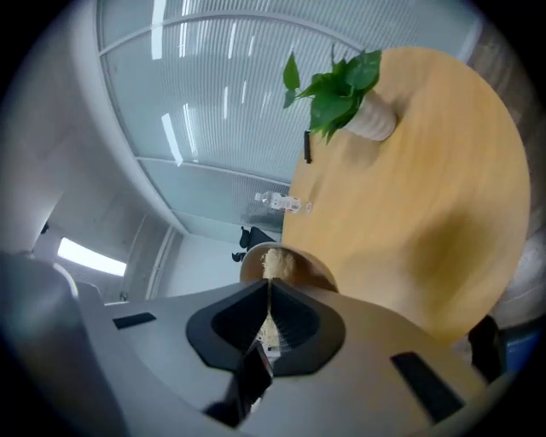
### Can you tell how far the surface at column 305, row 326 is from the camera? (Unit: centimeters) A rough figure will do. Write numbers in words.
six centimetres

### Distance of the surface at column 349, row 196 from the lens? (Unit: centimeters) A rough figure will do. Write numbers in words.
twenty-nine centimetres

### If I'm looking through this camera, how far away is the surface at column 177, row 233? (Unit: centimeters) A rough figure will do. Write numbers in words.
two hundred seventy-four centimetres

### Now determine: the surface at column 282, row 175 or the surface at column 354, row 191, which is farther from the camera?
the surface at column 282, row 175

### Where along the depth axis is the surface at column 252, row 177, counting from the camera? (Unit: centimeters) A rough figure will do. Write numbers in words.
one hundred fifteen centimetres

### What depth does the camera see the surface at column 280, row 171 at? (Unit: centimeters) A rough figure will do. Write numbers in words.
one hundred seven centimetres

